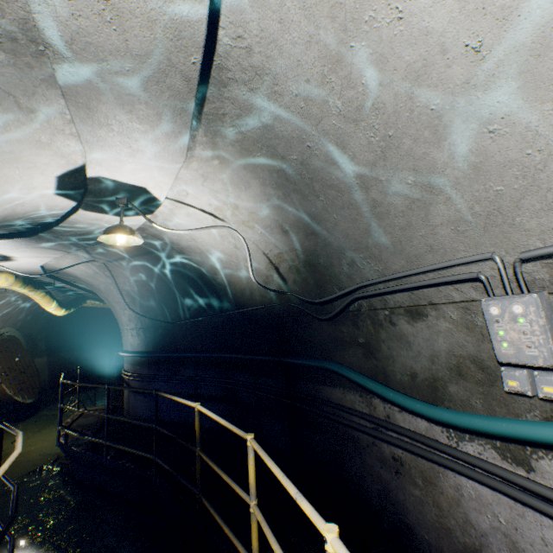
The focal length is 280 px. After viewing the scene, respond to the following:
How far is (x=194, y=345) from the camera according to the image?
587 centimetres

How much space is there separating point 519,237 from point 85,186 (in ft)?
13.0

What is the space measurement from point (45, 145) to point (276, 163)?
1.96 metres

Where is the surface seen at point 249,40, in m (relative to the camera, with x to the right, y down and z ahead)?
(-0.16, -1.37, 1.61)

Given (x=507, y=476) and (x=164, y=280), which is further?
(x=164, y=280)

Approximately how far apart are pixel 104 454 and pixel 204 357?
7.90 ft

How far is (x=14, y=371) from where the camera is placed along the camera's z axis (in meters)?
9.55

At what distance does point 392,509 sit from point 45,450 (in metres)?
9.62

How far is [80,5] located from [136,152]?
1.18 metres

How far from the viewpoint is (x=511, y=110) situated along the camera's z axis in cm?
129

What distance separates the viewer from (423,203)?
191cm

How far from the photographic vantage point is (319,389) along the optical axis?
3.62 metres

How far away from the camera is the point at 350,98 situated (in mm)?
1707

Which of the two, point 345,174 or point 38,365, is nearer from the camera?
point 345,174

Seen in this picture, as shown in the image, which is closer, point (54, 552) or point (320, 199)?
point (320, 199)

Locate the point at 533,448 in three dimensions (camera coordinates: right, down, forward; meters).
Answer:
(1.56, 1.05, 1.68)

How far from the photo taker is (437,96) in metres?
1.45

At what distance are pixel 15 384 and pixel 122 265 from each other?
7590 mm

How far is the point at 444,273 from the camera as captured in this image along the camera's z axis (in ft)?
6.64

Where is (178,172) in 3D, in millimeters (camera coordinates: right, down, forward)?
(-998, -1059, 2812)

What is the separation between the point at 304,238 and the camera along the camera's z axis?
313 cm

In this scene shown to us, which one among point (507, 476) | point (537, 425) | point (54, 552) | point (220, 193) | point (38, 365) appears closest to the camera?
point (537, 425)

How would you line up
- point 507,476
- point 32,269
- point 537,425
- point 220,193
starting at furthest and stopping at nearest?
point 32,269, point 220,193, point 507,476, point 537,425
